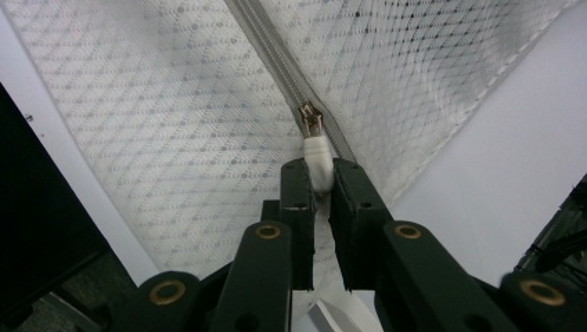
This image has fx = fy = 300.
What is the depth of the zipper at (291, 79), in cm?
12.9
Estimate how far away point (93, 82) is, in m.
0.127
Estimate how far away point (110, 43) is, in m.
0.128
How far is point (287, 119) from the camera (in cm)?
13.4
